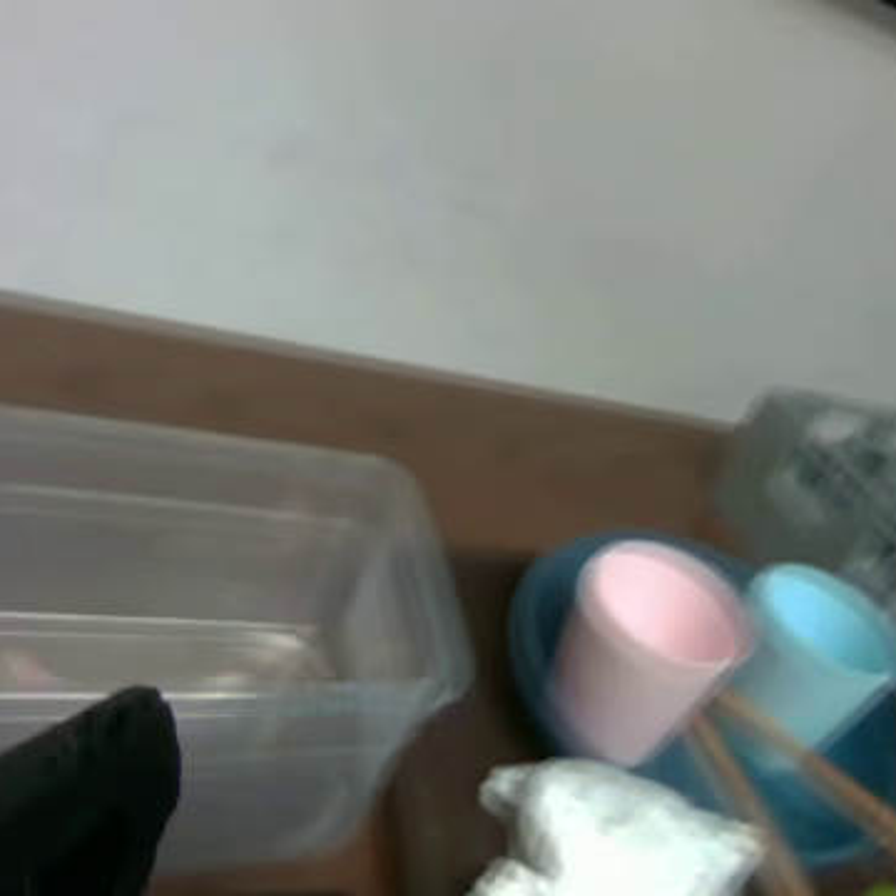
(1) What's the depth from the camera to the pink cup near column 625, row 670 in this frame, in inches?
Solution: 13.0 inches
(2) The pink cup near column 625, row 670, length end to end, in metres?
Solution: 0.098 metres
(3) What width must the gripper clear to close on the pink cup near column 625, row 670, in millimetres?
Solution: 68 millimetres
